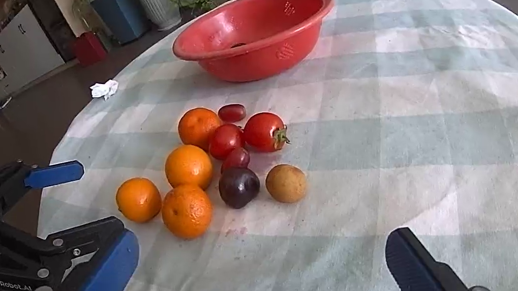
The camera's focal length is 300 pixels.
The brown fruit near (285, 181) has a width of 0.027 meters.
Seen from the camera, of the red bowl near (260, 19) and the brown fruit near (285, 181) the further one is the red bowl.
